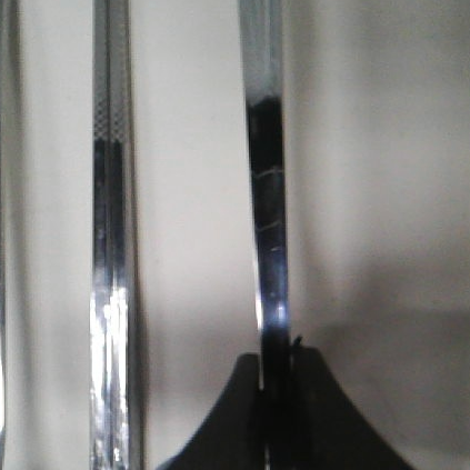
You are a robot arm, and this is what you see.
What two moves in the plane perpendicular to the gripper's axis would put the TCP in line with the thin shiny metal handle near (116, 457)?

43 millimetres to the left, then 31 millimetres down

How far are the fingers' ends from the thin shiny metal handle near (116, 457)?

56 millimetres

